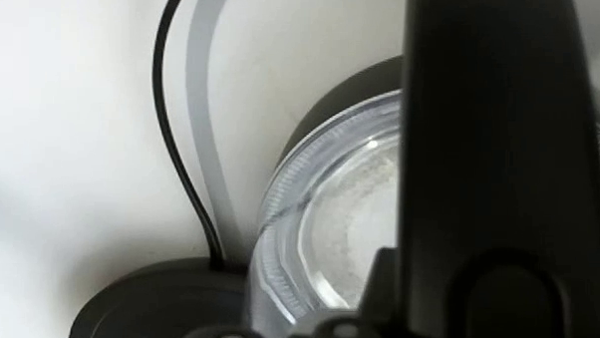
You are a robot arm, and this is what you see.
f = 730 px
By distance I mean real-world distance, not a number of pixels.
Distance, point (66,222) to point (16,173)? Reply in plain English.
=> About 1.2 inches apart.
If I'm looking through this camera, how far away is point (16,173)? Reply in plain English.
=> Looks like 13.2 inches.
Between point (66,222) and point (385,292), what's closest to the camera? Reply in plain English.
=> Point (385,292), by the look of it.
Which of point (239,297) and point (533,39) is at the greater distance from the camera? Reply in plain English.
=> My answer is point (239,297).
Point (125,269) vs point (530,320): is the first one nearer the camera? (yes/no)
=> No
